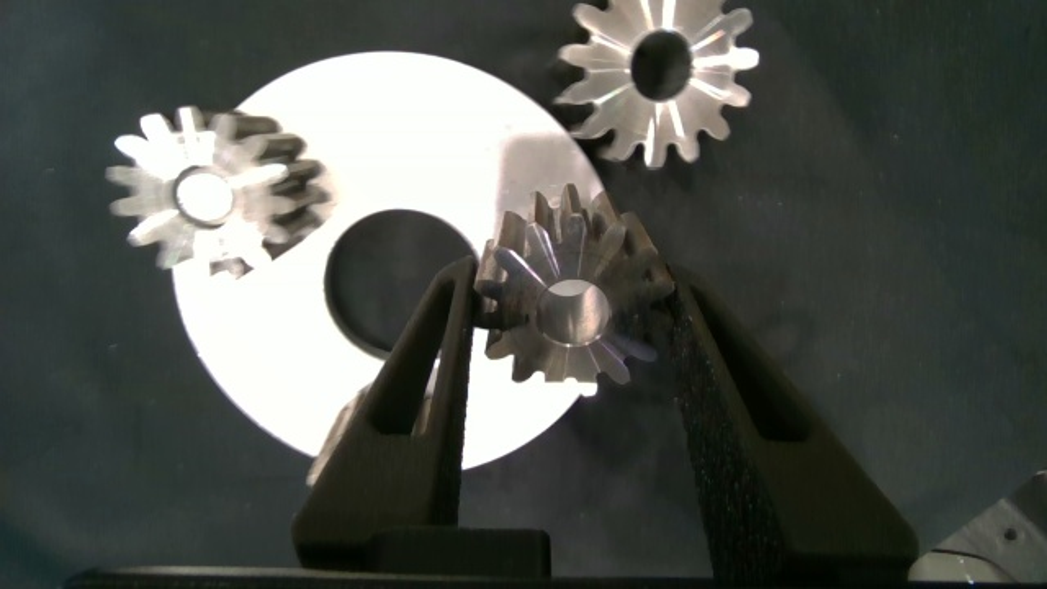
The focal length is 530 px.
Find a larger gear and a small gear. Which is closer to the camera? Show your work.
Larger gear: at (666, 26), depth ~ 12.9 cm
Small gear: at (573, 275), depth ~ 10.5 cm
Comparison: 10.5 < 12.9
Answer: small gear
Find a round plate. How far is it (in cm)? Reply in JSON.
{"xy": [434, 144], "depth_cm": 14.7}
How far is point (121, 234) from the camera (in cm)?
16.3
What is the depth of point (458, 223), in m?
0.159
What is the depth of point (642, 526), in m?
0.212
